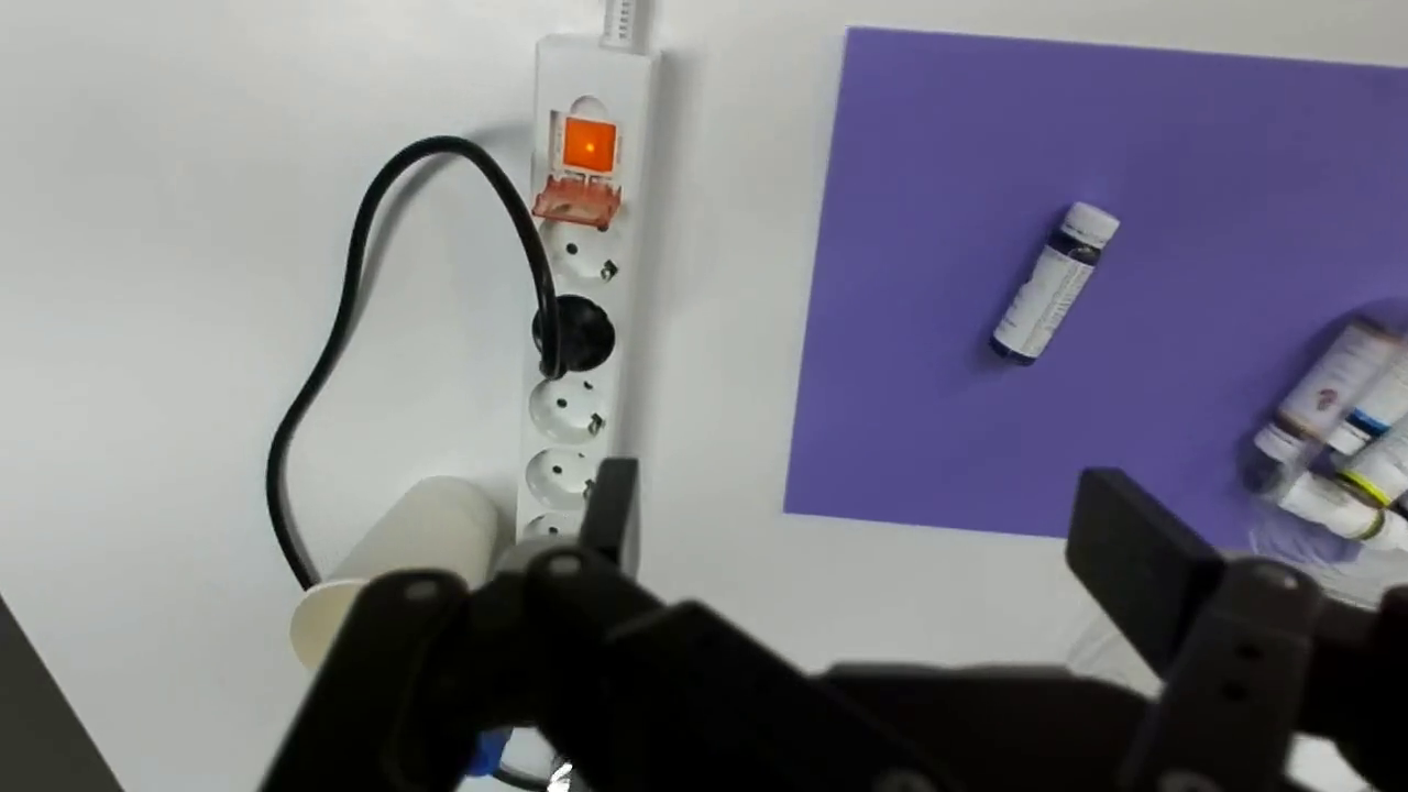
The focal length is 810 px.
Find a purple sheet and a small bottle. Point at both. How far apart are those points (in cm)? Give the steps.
Purple sheet: pixel (1239, 152), depth ≈ 36.9 cm
Small bottle: pixel (1068, 260), depth ≈ 37.3 cm
Offset in the image plane ≈ 9.0 cm
Depth offset = 37.3 - 36.9 = 0.4 cm
Straight-line distance = sqrt(offset in the image plane^2 + depth offset^2) = sqrt(9.0^2 + 0.4^2) = 9.0 cm
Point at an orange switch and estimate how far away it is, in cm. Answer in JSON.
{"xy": [589, 139], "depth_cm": 35.1}
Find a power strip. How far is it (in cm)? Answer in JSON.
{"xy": [594, 69], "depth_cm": 33.7}
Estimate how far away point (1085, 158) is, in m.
0.374
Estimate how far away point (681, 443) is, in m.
0.460
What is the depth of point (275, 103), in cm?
38.1
